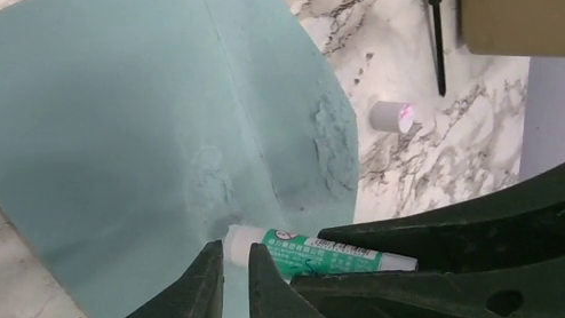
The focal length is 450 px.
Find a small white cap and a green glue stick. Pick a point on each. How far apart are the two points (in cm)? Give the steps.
Small white cap: pixel (239, 239), depth ≈ 18.9 cm
Green glue stick: pixel (297, 254), depth ≈ 17.7 cm
Offset across the image ≈ 2.4 cm
Depth offset = 18.9 - 17.7 = 1.2 cm
Total distance = sqrt(offset across the image^2 + depth offset^2) = sqrt(2.4^2 + 1.2^2) = 2.7 cm
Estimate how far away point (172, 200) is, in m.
0.191
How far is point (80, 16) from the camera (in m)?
0.150
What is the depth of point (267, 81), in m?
0.220
